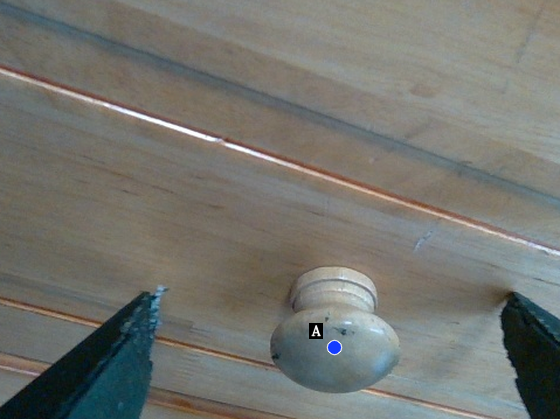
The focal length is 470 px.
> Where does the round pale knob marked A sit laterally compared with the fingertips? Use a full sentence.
Lining my fingers up with the round pale knob marked A takes a sideways move of 2 mm to the right.
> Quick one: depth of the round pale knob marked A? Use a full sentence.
In this image, the depth of the round pale knob marked A is roughly 86 mm.
